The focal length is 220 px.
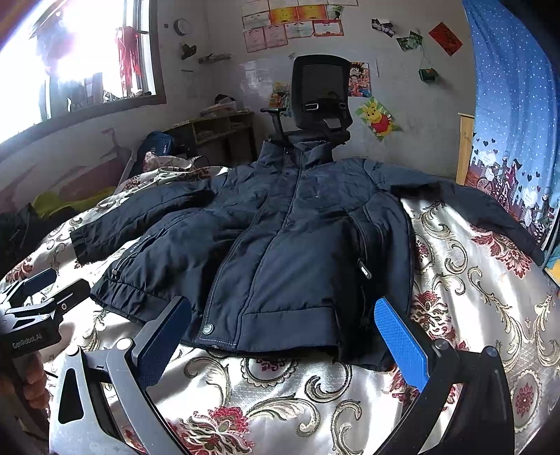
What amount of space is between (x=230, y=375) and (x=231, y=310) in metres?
0.073

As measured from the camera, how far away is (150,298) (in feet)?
0.710

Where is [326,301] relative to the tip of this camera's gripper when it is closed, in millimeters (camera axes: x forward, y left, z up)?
(46, -37, -19)

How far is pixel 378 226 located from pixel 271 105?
1.999 metres

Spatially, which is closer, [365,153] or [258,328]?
[258,328]

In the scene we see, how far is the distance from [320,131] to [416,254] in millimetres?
1091

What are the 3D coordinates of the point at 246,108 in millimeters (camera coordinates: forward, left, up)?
(1870, 355, 1304)

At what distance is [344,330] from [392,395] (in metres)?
0.093

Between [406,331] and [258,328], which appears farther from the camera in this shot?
[258,328]

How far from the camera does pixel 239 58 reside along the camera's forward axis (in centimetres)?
155.8

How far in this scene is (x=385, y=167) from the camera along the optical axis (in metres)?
0.438

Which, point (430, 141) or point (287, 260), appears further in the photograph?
point (430, 141)

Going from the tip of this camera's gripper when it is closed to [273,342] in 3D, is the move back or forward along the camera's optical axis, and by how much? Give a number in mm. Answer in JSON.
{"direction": "forward", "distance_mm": 39}

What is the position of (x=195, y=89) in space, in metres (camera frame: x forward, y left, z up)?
(1.485, 0.789, 1.340)

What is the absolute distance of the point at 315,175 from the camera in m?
0.531

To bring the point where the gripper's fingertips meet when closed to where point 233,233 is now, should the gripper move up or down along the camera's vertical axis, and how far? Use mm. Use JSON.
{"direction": "up", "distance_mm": 41}

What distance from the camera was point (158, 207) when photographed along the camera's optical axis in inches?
17.82

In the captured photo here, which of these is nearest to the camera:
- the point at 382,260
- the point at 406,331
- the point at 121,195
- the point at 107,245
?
the point at 406,331

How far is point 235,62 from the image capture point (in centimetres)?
159.1

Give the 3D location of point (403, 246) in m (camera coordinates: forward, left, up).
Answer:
(0.266, -0.170, -0.013)

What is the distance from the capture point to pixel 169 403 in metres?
0.150

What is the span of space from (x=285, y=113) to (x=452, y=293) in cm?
208.3

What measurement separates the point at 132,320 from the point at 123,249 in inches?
10.39

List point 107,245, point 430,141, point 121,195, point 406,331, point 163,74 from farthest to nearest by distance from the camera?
point 430,141 > point 163,74 > point 121,195 > point 107,245 > point 406,331

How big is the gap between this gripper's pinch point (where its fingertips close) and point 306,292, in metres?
0.062

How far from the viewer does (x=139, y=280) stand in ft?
0.739

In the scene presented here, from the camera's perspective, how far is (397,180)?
36.9 cm
